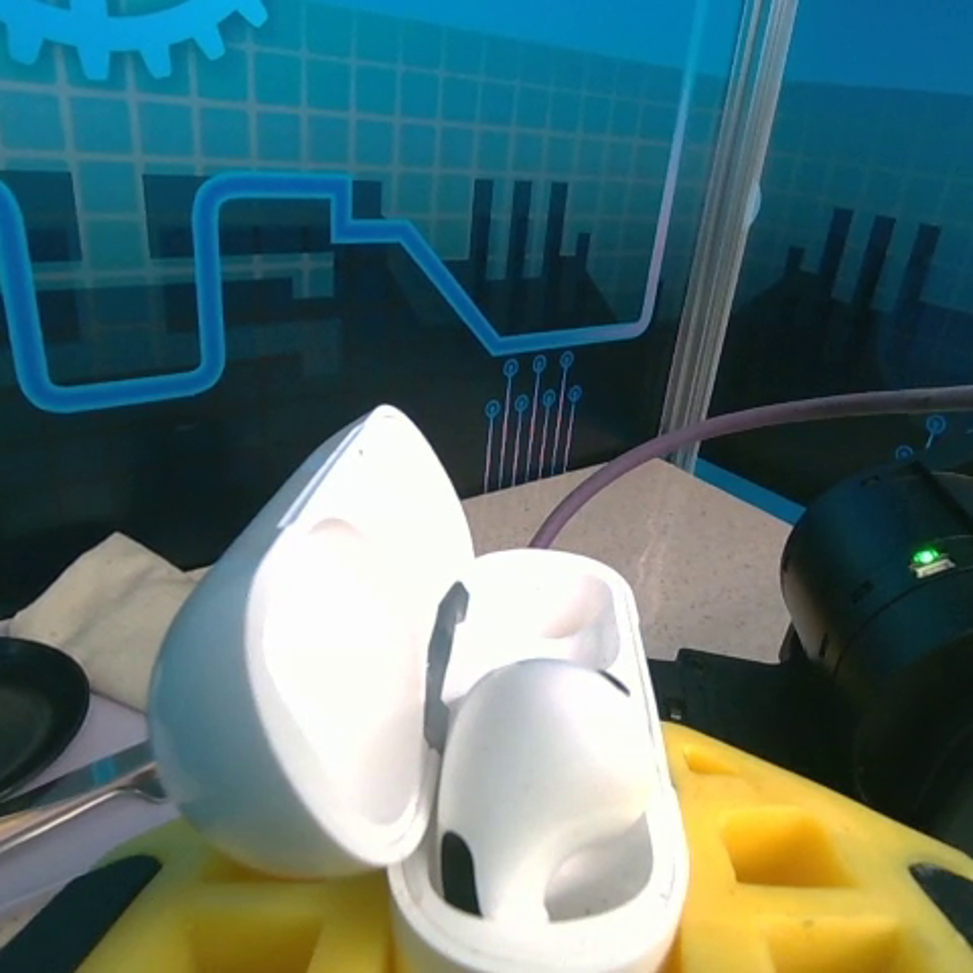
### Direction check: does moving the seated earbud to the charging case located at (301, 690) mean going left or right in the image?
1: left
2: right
1

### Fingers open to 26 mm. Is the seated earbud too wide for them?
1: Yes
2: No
2

